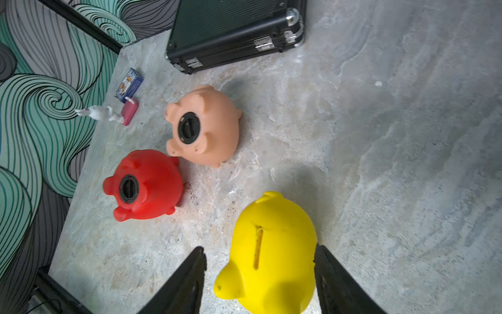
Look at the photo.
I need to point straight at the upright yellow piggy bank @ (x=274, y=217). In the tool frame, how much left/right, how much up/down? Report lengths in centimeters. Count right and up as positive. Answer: [1.9, -4.6]
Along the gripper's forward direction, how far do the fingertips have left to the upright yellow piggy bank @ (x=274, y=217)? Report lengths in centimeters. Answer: 7.2
